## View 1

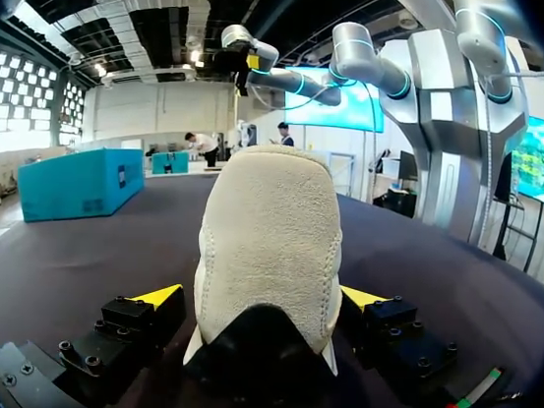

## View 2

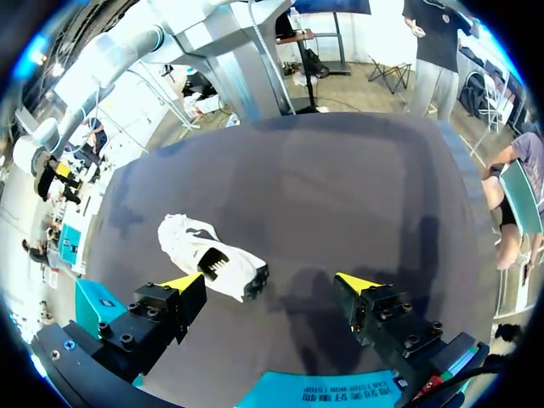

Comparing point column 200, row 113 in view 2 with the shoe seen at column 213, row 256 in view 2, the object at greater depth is point column 200, row 113 in view 2.
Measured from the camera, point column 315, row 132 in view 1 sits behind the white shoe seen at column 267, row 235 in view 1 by 3662 millimetres.
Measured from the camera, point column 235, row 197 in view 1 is 61 millimetres away.
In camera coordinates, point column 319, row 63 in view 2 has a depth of 1784 millimetres.
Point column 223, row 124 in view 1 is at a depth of 6354 millimetres.
